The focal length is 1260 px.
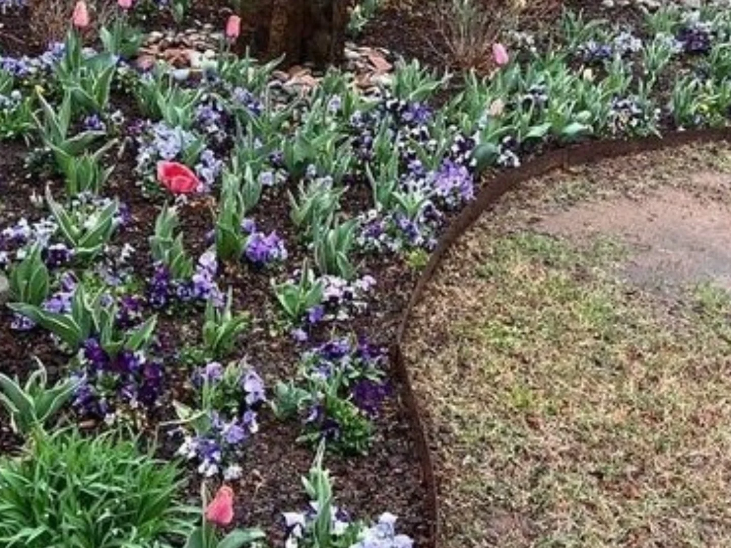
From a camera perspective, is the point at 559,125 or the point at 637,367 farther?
the point at 559,125

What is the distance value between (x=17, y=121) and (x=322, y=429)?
5.83ft

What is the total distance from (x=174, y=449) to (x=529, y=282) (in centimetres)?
156

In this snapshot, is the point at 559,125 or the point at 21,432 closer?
the point at 21,432

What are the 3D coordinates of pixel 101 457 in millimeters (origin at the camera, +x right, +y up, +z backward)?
(-480, -334, -2310)

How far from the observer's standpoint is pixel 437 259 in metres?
3.90

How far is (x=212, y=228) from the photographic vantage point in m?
3.68

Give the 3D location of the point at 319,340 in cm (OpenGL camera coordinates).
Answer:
(-12, -17, -320)

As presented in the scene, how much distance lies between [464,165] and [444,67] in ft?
3.96

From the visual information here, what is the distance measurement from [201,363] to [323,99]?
1.77 m

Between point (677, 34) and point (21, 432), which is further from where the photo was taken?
point (677, 34)

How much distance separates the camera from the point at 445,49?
575 centimetres

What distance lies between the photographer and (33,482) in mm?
2238

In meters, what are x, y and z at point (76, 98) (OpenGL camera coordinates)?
(-0.95, 0.58, -4.17)

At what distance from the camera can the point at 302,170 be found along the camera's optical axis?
4038 mm

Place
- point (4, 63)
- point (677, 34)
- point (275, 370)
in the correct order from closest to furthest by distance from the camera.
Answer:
point (275, 370) → point (4, 63) → point (677, 34)

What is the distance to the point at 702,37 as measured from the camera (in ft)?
20.3

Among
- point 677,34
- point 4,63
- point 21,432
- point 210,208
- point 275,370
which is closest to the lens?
point 21,432

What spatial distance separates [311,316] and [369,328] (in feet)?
0.59

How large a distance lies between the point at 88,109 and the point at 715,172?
2476 millimetres

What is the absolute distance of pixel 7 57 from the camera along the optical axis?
15.3 ft

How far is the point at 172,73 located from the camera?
15.2 ft

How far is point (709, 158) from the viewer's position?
5168mm
